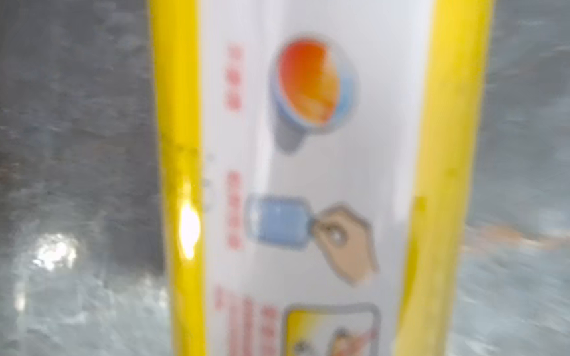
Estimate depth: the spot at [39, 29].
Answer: Around 104 millimetres.
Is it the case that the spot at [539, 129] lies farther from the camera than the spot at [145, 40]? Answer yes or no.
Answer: Yes.
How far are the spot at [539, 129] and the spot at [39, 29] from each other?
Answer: Around 137 millimetres.
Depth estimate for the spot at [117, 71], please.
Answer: Around 110 millimetres.
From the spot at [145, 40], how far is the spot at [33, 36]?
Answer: Around 26 millimetres.
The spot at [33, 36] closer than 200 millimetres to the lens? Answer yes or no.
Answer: Yes.
